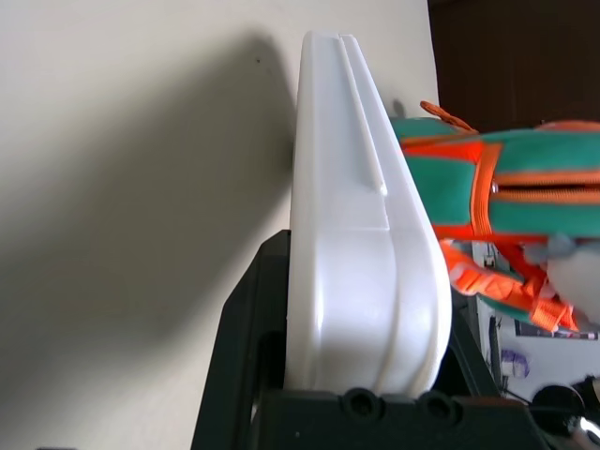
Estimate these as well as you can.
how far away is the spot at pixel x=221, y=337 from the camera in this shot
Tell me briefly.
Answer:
The depth of the spot at pixel x=221, y=337 is 8.1 cm.
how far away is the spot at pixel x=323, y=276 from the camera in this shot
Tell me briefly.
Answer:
The depth of the spot at pixel x=323, y=276 is 7.2 cm.
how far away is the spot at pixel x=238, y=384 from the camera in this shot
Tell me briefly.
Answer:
The depth of the spot at pixel x=238, y=384 is 7.1 cm.
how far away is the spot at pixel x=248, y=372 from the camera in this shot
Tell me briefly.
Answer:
The depth of the spot at pixel x=248, y=372 is 7.4 cm.
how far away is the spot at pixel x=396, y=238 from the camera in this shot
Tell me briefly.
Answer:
The depth of the spot at pixel x=396, y=238 is 7.9 cm.
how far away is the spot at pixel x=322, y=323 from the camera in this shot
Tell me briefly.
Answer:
The depth of the spot at pixel x=322, y=323 is 6.9 cm.
